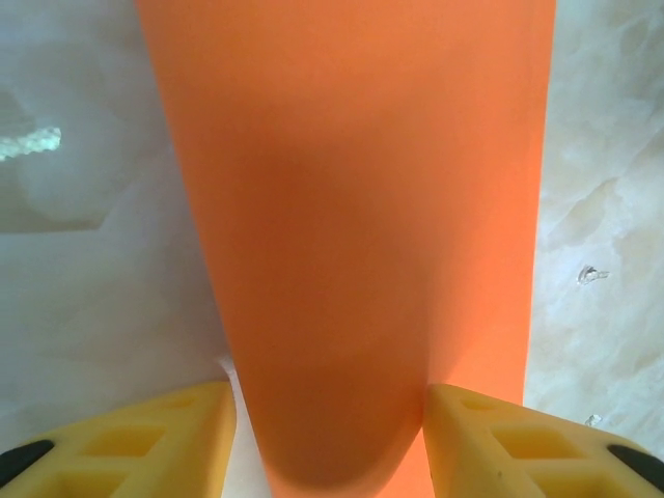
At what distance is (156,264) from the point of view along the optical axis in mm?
78

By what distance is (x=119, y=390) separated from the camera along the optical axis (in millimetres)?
84

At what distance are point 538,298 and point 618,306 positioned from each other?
0.138 feet

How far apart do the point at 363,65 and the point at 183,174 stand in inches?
1.57

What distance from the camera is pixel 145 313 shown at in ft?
0.264

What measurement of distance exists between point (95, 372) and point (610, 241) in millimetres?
146

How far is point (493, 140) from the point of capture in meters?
0.096

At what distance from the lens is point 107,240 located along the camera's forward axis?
0.240 ft

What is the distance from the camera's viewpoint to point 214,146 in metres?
0.074

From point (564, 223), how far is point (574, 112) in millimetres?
31

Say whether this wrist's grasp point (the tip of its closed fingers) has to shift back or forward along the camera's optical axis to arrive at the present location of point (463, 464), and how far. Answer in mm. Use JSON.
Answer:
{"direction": "back", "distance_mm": 25}

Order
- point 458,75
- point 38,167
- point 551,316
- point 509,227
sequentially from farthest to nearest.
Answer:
point 551,316
point 509,227
point 458,75
point 38,167

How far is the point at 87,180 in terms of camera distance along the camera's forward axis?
69mm

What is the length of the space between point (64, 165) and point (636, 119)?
0.462ft

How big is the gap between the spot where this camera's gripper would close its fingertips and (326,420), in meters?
0.013

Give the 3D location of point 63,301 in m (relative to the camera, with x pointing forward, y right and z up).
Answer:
(0.074, -0.048, -0.009)

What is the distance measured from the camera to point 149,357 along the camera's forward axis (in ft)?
0.275

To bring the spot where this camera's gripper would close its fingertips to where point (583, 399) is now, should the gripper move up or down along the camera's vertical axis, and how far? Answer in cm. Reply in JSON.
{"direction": "down", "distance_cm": 2.2}

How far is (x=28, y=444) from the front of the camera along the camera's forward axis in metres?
0.063

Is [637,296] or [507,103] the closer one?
[507,103]

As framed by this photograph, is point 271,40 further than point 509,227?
No

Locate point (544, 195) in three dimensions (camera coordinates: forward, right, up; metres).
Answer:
(0.110, 0.059, 0.015)

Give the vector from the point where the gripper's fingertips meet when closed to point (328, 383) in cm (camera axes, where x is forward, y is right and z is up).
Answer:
(0.6, 0.0, 0.2)

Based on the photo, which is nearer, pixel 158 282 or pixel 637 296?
pixel 158 282

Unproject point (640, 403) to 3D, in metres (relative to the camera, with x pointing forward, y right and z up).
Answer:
(0.172, 0.135, -0.064)

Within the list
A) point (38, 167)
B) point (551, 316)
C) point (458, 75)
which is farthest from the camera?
point (551, 316)

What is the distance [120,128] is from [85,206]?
0.049 ft
